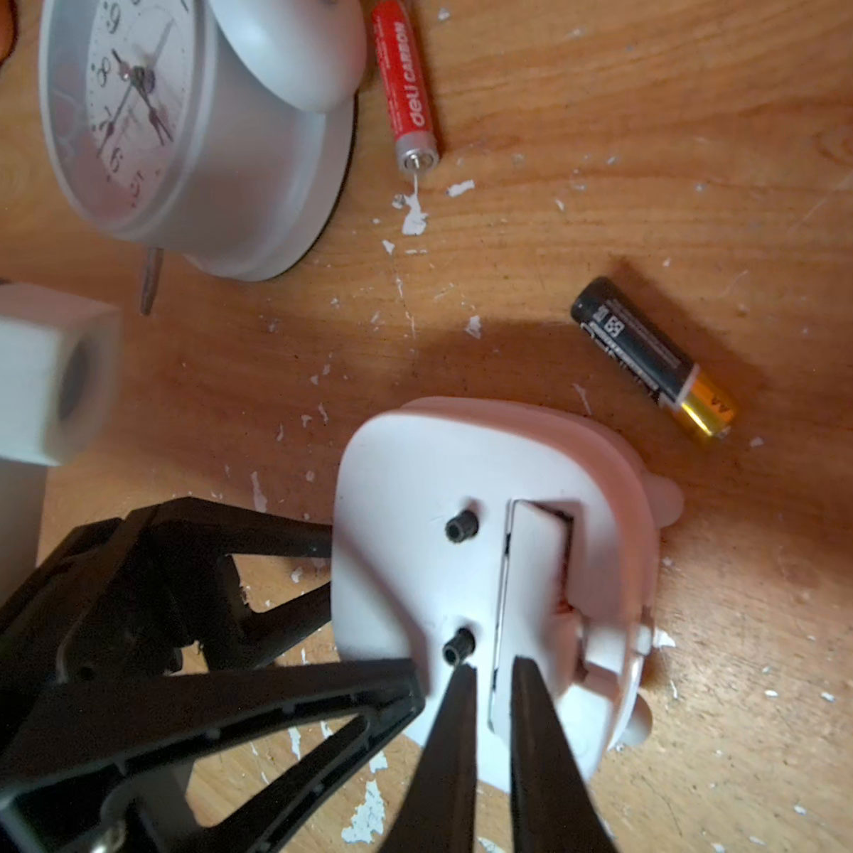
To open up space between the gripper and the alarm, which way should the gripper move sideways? Right.
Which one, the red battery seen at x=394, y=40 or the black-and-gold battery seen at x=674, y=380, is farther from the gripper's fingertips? The red battery.
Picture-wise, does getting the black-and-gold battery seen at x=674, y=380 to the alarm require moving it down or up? Up.
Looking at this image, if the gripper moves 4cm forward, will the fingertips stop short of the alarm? Yes.
